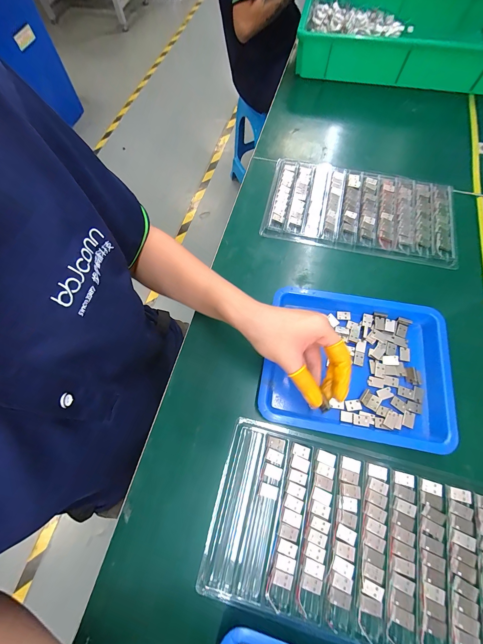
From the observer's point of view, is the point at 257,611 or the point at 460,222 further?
the point at 460,222

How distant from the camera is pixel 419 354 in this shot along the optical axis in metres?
0.329

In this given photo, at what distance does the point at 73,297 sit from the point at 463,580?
0.434 meters

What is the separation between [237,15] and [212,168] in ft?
2.742

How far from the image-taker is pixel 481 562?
10.02 inches

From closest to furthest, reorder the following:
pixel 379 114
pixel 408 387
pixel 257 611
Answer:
1. pixel 257 611
2. pixel 408 387
3. pixel 379 114

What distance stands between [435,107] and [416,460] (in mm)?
668

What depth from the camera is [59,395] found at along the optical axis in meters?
0.187

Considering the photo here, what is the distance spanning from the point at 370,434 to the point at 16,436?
314 mm

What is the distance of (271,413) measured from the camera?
0.292 metres

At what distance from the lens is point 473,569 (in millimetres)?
251

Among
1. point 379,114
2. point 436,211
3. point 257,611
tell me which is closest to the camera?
point 257,611

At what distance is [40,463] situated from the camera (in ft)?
0.597

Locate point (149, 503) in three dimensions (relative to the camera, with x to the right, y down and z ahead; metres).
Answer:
(-0.100, 0.199, 0.285)

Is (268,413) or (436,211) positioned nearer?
(268,413)

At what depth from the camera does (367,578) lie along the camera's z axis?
251 mm

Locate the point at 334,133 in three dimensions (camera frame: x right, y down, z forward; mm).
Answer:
(184, -374, 515)

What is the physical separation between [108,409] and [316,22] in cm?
97.4

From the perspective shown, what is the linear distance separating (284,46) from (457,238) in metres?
0.711

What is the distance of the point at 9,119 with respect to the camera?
0.162 m

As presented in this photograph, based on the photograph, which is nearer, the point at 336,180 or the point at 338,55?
the point at 336,180

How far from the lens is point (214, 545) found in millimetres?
271

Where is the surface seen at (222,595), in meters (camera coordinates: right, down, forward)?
(-0.018, 0.264, 0.251)
